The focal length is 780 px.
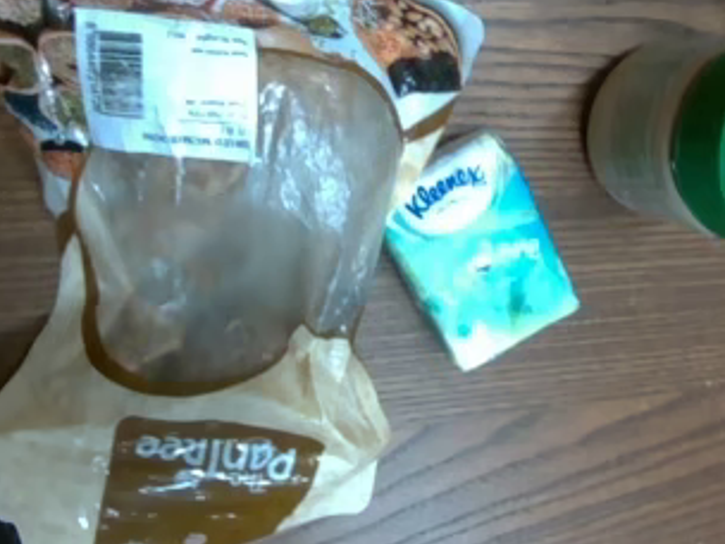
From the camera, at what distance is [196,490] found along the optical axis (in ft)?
0.862

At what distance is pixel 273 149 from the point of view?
23.3 centimetres

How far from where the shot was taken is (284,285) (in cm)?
25.0

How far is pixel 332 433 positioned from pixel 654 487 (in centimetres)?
17.8

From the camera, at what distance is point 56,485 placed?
25.4 centimetres

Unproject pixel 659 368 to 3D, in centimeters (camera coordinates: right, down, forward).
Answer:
(13.1, 4.3, 33.6)

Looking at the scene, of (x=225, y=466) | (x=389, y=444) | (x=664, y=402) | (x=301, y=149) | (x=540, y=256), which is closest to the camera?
(x=301, y=149)

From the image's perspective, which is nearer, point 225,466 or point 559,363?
point 225,466

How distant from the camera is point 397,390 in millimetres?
313

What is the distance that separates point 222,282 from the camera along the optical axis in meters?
0.256

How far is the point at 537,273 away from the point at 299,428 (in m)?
0.102

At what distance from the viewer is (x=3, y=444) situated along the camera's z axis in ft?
0.819

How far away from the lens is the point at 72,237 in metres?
0.259

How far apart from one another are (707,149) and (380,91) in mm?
101

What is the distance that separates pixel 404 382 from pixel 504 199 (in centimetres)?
8.7

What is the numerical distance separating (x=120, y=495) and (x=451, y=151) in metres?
0.162

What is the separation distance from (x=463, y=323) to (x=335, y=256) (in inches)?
2.34

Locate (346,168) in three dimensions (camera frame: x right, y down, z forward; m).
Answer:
(-0.005, -0.032, 0.244)

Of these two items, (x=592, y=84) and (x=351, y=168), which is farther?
(x=592, y=84)

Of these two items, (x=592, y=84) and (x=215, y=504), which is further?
(x=592, y=84)

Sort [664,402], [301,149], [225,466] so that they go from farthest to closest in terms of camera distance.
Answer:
[664,402]
[225,466]
[301,149]

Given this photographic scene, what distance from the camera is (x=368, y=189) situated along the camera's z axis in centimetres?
25.1

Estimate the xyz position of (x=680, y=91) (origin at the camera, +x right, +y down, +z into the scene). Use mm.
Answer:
(101, -57, 244)
